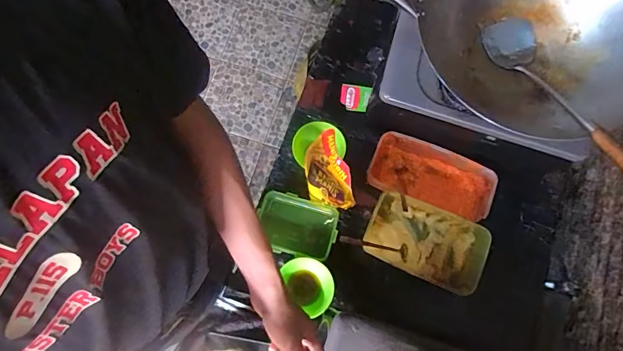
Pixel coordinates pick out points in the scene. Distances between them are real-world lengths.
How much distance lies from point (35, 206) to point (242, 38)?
61.61 inches

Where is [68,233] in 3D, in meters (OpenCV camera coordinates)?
(-0.159, 0.038, 0.260)

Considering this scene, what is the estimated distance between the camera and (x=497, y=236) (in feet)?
2.994

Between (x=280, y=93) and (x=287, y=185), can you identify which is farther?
(x=280, y=93)

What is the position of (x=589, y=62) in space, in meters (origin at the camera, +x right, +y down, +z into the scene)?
(0.497, -0.202, 0.708)

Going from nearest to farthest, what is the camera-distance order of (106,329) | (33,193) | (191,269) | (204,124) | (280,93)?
(33,193), (106,329), (191,269), (204,124), (280,93)

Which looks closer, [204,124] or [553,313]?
[204,124]

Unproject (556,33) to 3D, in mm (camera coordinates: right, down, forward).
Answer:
(455, -264, 738)

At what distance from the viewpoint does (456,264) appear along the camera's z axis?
2.715ft

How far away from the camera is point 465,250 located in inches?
32.28

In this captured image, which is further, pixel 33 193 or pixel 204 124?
pixel 204 124

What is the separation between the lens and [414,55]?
73.7cm

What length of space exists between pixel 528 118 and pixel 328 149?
0.365m

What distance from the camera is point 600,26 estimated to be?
0.707m

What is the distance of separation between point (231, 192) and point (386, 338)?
35.8 centimetres

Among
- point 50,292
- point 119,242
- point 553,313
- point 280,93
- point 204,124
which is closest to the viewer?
point 50,292

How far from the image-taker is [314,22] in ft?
5.570

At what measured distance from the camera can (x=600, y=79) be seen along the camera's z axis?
682 mm

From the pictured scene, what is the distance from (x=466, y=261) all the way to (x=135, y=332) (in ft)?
2.144

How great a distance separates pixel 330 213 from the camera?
83.2 centimetres

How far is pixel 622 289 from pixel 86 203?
0.855 metres

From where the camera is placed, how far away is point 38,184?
23.3 cm

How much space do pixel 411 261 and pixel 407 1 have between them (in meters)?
0.490
